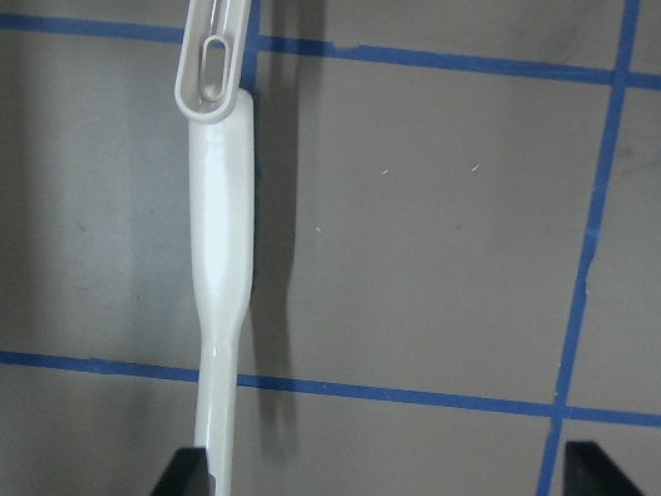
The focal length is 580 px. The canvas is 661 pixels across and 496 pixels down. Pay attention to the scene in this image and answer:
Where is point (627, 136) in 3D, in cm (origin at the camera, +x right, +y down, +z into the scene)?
(19.9, -7.5, 38.6)

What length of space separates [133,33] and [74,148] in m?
0.087

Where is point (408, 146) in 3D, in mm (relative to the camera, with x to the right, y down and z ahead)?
(52, -69, 392)

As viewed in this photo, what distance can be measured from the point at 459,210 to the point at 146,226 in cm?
21.8

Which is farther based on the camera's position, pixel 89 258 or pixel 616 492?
pixel 89 258

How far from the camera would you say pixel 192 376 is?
430 millimetres

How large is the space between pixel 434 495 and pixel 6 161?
1.290ft

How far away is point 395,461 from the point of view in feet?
1.440

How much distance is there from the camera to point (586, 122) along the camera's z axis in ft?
1.264

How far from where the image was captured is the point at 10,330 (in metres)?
0.428

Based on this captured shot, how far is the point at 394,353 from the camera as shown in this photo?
1.385ft

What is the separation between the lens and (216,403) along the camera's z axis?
0.359 meters

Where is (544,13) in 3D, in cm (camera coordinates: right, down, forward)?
(13.8, -15.1, 37.3)

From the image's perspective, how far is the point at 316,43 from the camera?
381 mm

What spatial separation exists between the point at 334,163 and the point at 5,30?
23.3 centimetres

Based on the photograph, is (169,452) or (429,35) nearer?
(429,35)

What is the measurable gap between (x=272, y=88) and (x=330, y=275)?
0.133 metres

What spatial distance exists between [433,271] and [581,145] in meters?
0.130

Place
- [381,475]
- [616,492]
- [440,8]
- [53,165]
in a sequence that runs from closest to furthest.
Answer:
[616,492] → [440,8] → [53,165] → [381,475]

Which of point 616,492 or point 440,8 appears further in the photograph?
point 440,8

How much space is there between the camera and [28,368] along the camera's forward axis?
433 millimetres

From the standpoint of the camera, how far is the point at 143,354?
0.428 metres

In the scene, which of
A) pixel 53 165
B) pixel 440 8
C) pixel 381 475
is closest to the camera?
pixel 440 8
